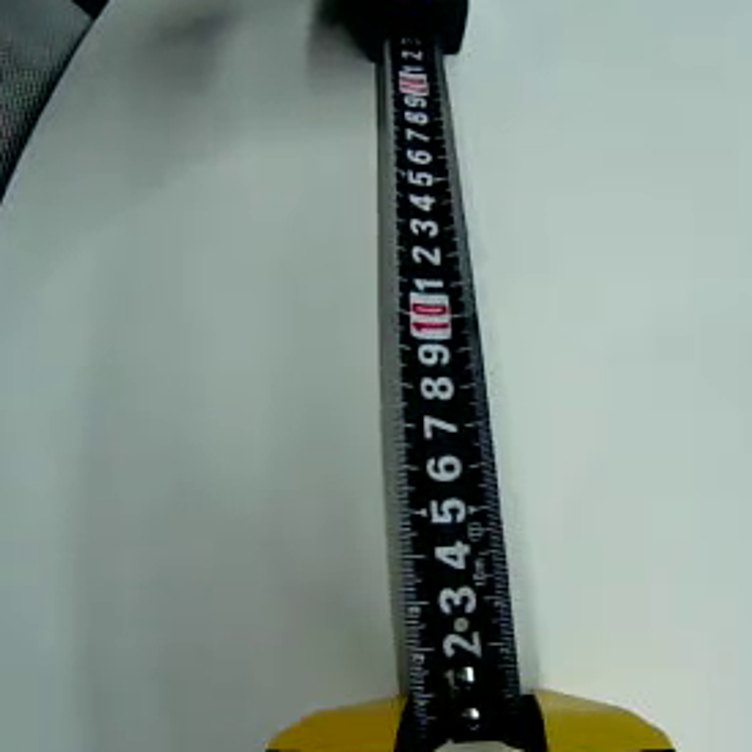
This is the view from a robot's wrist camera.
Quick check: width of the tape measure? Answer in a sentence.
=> That'd be about 21 mm.
